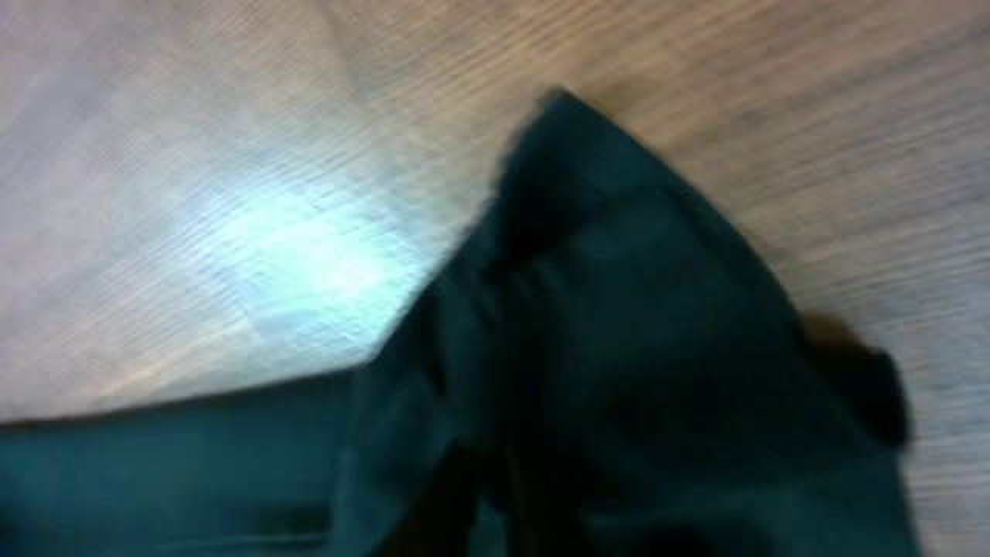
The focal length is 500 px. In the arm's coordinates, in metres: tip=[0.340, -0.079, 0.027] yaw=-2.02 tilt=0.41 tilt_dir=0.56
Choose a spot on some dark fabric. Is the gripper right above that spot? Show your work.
Dark fabric: pixel (596, 409)
Where the gripper would land: (539, 387)
Gap right in the image ≈ 0.015 m
Gap up in the image ≈ -0.004 m
Image right, in the arm's axes = (cos(yaw), sin(yaw)) = (cos(-2.02), sin(-2.02)) = (-0.434, -0.901)
Image up, in the arm's axes = (-sin(yaw), cos(yaw)) = (0.901, -0.434)
Move = gap right · image right + gap up · image up = 0.015 · (-0.434, -0.901) + (-0.004) · (0.901, -0.434) = (-0.010, -0.012) m
New position = tip + move = (0.340, -0.079) + (-0.010, -0.012) = (0.330, -0.091) m
Distance to move = √((-0.010)² + (-0.012)²) = 0.016 m
Lined up (within 0.02 m)? 0.016 < 0.02, so yes
